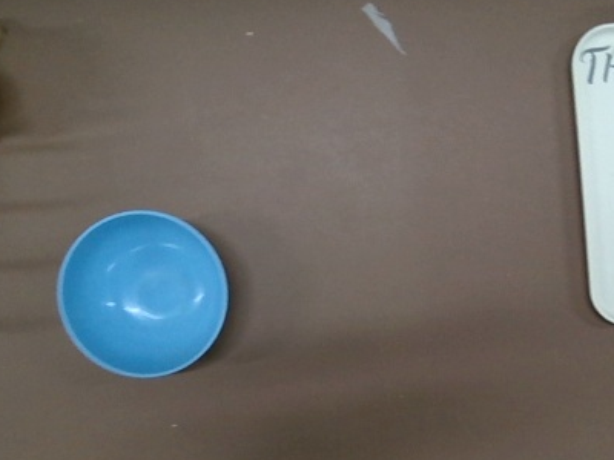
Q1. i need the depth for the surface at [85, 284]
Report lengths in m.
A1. Approx. 0.500 m.

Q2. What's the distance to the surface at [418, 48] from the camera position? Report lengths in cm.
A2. Approx. 52.2 cm.

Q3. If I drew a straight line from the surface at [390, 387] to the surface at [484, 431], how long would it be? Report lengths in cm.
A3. Approx. 9.5 cm.

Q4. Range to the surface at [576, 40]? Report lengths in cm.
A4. Approx. 51.7 cm.

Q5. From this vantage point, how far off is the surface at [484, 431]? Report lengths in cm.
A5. Approx. 51.5 cm.

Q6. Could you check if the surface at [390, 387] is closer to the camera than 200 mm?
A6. No.

